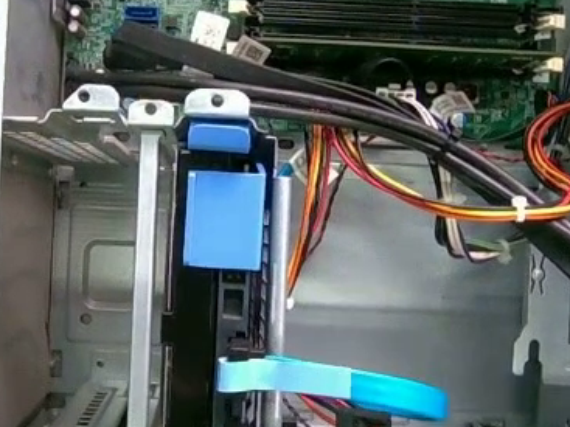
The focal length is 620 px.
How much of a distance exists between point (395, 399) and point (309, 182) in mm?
104

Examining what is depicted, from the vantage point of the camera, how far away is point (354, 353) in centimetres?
32.6

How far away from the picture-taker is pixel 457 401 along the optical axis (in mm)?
333

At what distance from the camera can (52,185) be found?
0.297 meters

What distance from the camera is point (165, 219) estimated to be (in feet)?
0.559

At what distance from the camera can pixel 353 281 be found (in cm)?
32.7

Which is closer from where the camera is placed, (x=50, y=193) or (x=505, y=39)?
(x=50, y=193)

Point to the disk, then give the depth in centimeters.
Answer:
(222,219), 16.4 centimeters

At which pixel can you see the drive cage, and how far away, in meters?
(103, 306), 0.308 meters

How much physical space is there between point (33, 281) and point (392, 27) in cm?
20.9

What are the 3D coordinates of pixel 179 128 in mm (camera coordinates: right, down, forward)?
(-29, -24, 168)

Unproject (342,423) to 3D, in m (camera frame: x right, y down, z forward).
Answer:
(0.016, 0.059, 0.177)

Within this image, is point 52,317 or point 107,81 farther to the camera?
point 52,317

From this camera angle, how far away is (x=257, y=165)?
0.172 meters

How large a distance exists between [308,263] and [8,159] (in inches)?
6.36

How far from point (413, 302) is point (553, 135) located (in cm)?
10.5

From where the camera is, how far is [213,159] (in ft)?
0.546

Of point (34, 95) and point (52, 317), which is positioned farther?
point (52, 317)

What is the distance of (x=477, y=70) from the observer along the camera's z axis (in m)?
0.311
